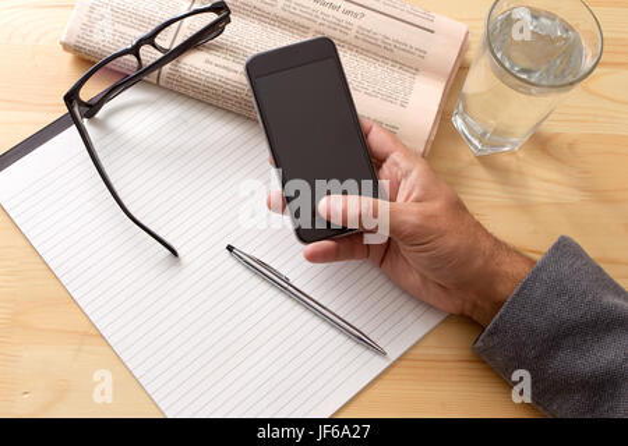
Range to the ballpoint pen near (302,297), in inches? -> Roughly 25.5 in from the viewpoint.
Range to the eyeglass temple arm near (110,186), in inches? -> Roughly 25.3 in from the viewpoint.
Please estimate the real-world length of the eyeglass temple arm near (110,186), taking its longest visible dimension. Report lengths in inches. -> It's about 5.2 in long.
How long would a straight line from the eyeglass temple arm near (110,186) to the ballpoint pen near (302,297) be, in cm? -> Approximately 15.6 cm.
